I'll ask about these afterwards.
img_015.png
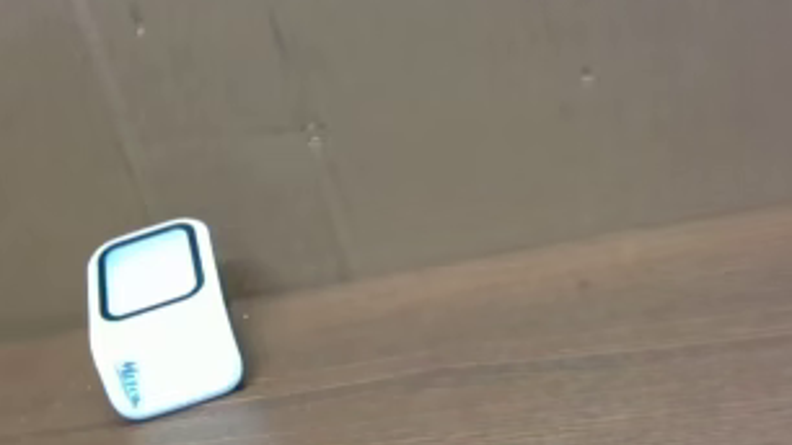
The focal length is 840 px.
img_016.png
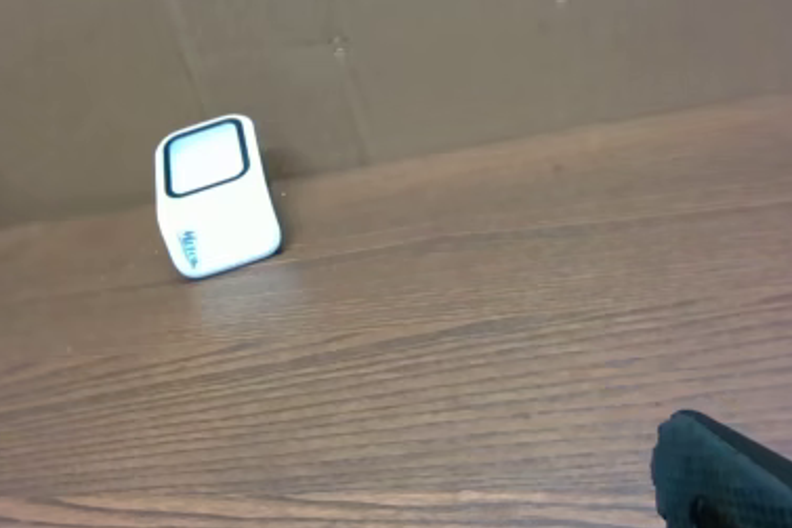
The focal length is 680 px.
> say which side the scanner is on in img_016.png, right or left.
left
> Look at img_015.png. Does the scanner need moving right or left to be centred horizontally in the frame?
right
